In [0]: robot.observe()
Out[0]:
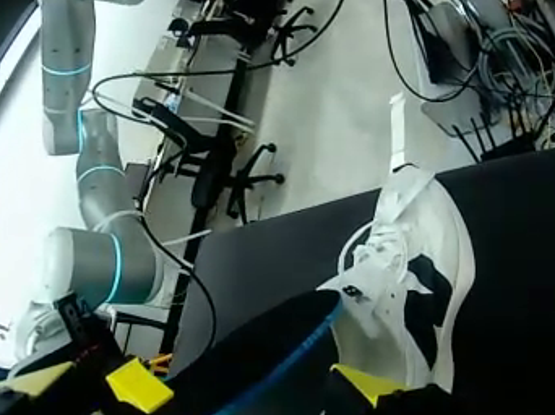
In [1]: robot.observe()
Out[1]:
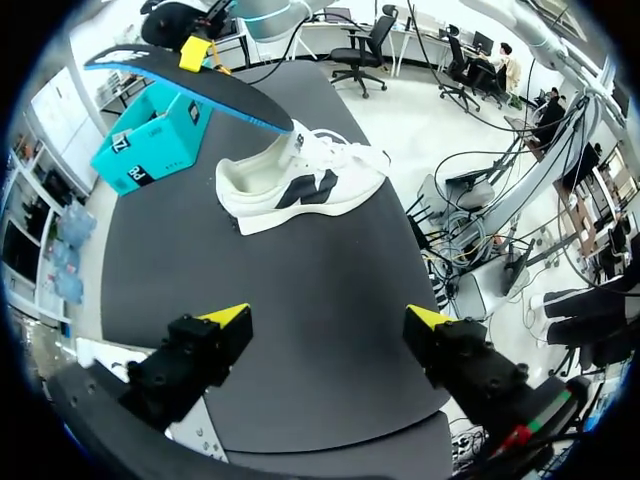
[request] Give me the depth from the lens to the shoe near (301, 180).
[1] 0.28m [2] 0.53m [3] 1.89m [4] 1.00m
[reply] [1] 0.28m
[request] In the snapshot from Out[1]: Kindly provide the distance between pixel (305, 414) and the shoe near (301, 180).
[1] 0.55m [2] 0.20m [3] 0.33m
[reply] [3] 0.33m
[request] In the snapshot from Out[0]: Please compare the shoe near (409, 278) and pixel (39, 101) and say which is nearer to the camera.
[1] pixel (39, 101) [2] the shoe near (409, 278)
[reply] [2] the shoe near (409, 278)
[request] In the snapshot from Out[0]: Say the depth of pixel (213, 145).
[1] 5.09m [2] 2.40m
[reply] [2] 2.40m
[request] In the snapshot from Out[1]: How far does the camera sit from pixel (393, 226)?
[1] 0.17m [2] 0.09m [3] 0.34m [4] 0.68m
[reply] [3] 0.34m
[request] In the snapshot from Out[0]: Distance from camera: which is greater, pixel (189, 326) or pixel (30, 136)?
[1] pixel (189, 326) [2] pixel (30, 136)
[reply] [2] pixel (30, 136)
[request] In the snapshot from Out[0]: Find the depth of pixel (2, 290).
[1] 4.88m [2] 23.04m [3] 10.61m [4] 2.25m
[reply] [4] 2.25m
